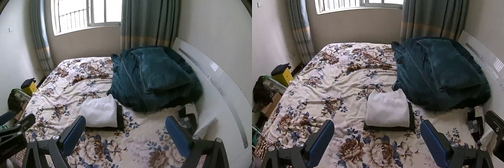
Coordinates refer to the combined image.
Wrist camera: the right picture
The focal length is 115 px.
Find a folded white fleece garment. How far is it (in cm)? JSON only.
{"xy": [388, 108], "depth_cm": 63.4}
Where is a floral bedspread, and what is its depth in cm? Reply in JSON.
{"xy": [338, 92], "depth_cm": 81.8}
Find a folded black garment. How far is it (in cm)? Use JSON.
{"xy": [411, 120], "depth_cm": 65.1}
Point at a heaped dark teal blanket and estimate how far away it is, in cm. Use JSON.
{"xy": [439, 73], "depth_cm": 71.4}
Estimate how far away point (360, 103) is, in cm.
75.6
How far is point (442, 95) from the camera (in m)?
0.656
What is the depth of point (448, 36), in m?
1.236
